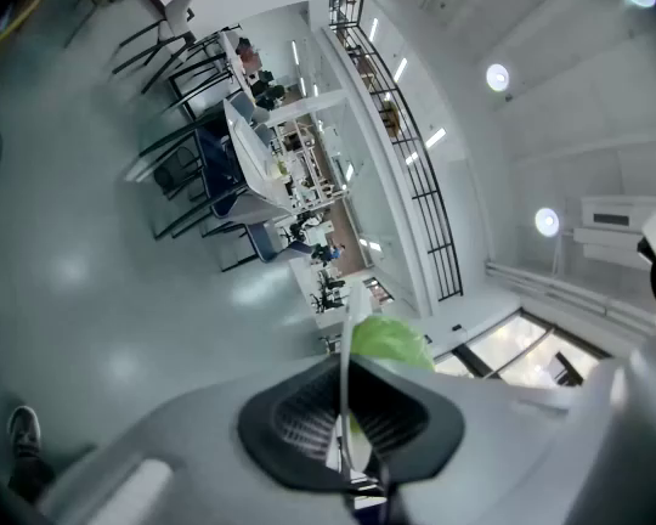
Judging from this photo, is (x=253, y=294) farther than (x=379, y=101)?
No

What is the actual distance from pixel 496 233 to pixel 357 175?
4.16 m

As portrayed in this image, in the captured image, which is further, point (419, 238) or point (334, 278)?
point (334, 278)

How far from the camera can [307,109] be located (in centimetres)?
323.1

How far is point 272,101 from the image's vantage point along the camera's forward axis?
3.35m

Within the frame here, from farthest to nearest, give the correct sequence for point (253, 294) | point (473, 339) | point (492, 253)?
1. point (492, 253)
2. point (473, 339)
3. point (253, 294)

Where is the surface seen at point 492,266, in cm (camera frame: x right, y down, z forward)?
(430.3, 9.3, 379.1)

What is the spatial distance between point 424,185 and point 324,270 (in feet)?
13.46

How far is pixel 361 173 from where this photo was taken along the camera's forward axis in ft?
15.89

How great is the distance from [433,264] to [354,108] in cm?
388.8

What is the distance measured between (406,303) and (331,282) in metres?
2.69

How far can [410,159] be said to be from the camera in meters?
3.54

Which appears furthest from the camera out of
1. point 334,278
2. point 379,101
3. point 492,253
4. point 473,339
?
point 334,278

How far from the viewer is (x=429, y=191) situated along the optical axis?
3654 mm

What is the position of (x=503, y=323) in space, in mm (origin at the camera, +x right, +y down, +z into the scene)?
(3816, 1337, 2908)

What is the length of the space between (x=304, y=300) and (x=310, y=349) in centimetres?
125.3

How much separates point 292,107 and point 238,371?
14.831ft

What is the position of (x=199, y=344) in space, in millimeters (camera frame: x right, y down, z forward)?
(-879, 553, 1054)

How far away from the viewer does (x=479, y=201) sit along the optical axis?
369.7 cm

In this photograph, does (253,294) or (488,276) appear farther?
(488,276)

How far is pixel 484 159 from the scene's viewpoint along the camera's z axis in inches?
123.33

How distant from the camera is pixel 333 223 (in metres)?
6.18

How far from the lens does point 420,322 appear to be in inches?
152.49
